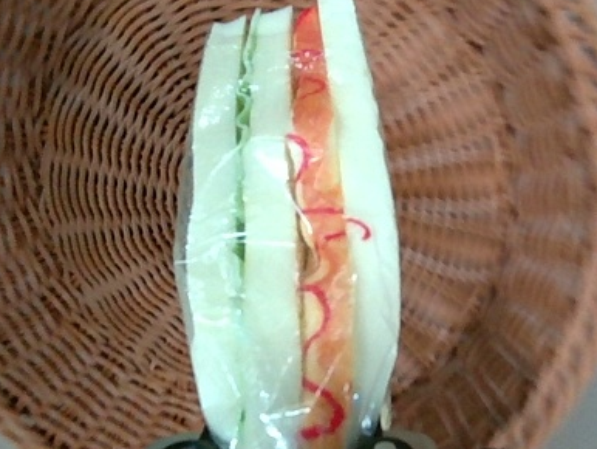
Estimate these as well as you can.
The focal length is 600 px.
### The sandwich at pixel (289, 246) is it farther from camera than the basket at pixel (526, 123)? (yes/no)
no

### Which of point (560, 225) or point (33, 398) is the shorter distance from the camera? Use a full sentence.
Weighing point (560, 225) against point (33, 398) for camera distance, the nearer is point (560, 225).

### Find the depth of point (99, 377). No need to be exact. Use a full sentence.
Point (99, 377) is at a depth of 12 inches.

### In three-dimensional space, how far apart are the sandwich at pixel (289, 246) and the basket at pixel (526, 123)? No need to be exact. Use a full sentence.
The basket at pixel (526, 123) lies at a distance from the sandwich at pixel (289, 246) of about 5 inches.

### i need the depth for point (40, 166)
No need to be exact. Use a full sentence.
From the viewpoint of this photo, point (40, 166) is 11 inches away.

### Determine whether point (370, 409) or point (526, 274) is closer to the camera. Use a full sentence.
Of point (370, 409) and point (526, 274), the lower depth value goes to point (370, 409).

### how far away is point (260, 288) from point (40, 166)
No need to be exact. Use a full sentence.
The direct distance between point (40, 166) and point (260, 288) works out to 8 inches.

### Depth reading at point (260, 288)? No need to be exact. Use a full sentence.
The range from the camera to point (260, 288) is 5 inches.

